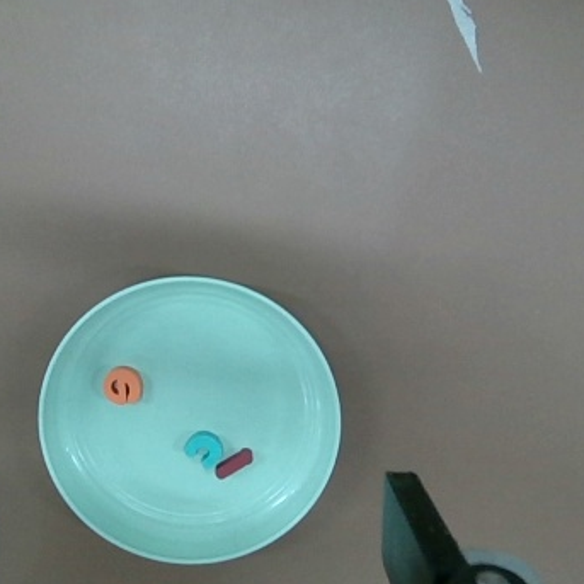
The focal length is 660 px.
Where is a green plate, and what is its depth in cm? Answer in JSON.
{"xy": [232, 370], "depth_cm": 44.6}
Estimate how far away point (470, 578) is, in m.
0.107
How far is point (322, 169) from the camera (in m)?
0.435
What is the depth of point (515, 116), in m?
0.430
